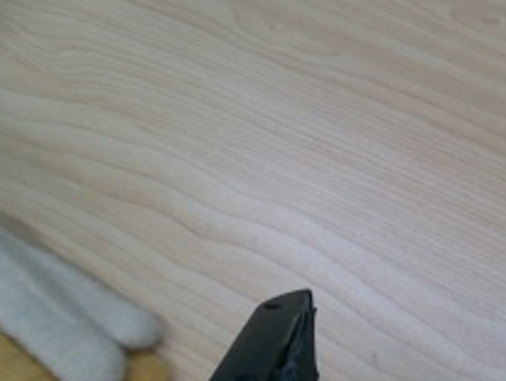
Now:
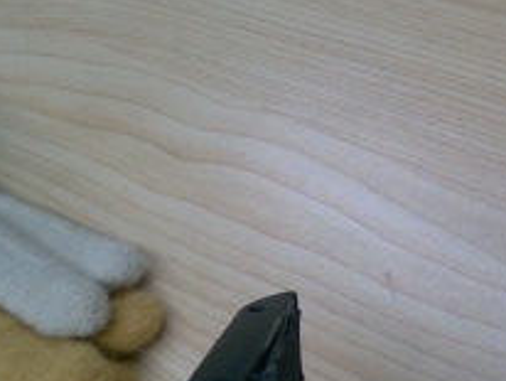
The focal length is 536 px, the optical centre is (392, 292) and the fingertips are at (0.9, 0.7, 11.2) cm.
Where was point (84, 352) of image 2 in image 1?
out of view
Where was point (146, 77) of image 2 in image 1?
[173, 160]
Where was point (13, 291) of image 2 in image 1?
[48, 345]
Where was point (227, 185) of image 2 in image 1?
[241, 265]
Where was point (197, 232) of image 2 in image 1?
[213, 304]
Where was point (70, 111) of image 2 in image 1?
[102, 183]
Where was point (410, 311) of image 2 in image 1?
out of view
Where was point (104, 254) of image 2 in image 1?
[126, 319]
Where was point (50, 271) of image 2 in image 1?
[80, 331]
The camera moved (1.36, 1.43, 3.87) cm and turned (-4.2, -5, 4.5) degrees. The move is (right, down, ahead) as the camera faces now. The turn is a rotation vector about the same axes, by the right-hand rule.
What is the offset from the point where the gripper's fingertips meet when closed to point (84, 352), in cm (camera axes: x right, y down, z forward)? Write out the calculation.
Same point in image 1: out of view, so can't triangulate
Depth by eye ≈ 15.3 cm
Right of the camera = (x − centre x) × depth ÷ focal length = (84 − 392) × 15.3 ÷ 536 = -8.8 cm
Down from the camera = (y − centre y) × depth ÷ focal length = (352 − 292) × 15.3 ÷ 536 = 1.7 cm
Offset = (right, down, depth) − fingertips = (-8.8, 1.7, 15.3) − (0.9, 0.7, 11.2) = (-9.7, 1.0, 4.1) cm
Between the fingers? no
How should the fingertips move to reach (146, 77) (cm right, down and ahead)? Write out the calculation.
Same point in image 1: (173, 160)
Lens distortion: small
With the camera's turn undone = (173, 160) rotated by (4.2, 5, -4.5) degrees = (211, 138)
Parallax in x = 211 − 146 = 65 px
Pixels from centre = 211 − 392 = -181 px
Depth = (focal length × move right − pixels from centre × move ahead) ÷ parallax = (536 × 1.36 − (-181) × 3.87) ÷ 65 = (728.96 − (-700.47)) ÷ 65 = 1429.43 ÷ 65 = 22.0 cm
Right of the camera = (x − centre x) × depth ÷ focal length = (146 − 392) × 22.0 ÷ 536 = -10.1 cm
Down from the camera = (y − centre y) × depth ÷ focal length = (77 − 292) × 22.0 ÷ 536 = -8.8 cm
Offset = (right, down, depth) − fingertips = (-10.1, -8.8, 22.0) − (0.9, 0.7, 11.2) = (-11.0, -9.5, 10.8) cm
Between the fingers? no
